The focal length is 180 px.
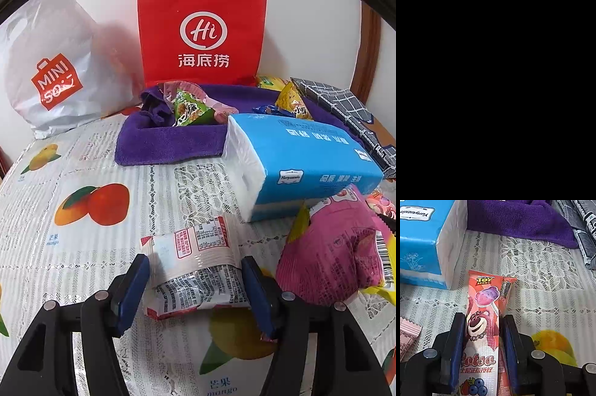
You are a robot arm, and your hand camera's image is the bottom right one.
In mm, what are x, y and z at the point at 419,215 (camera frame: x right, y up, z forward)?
(-51, 53, 102)

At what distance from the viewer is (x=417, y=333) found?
0.390ft

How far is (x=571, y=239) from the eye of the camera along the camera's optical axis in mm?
188

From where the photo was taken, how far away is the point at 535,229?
0.18 m

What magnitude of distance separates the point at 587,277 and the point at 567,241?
5.0 cm

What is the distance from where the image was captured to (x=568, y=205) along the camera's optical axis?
7.96 inches

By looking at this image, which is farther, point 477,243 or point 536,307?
point 477,243

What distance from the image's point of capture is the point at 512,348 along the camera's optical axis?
0.09 metres

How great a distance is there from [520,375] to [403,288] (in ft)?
0.38

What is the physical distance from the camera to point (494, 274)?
0.514 ft

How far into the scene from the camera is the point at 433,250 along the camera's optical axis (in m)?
0.10

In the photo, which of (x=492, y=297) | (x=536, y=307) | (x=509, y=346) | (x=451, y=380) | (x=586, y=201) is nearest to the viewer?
(x=451, y=380)

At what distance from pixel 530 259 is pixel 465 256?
0.203ft

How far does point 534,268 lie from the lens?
16.5 cm

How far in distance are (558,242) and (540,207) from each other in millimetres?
45

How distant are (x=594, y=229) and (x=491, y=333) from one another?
0.14 metres

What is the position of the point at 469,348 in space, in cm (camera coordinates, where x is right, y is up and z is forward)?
(-1.6, -2.9, 10.0)

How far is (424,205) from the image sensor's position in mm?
107

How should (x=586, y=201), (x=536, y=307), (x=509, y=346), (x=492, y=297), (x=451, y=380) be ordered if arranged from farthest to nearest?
(x=586, y=201)
(x=536, y=307)
(x=492, y=297)
(x=509, y=346)
(x=451, y=380)

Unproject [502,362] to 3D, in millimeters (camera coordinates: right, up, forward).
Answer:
(3, -36, 95)

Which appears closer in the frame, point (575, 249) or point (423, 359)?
point (423, 359)

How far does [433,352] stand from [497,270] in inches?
3.92

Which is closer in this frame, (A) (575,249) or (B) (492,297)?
(B) (492,297)
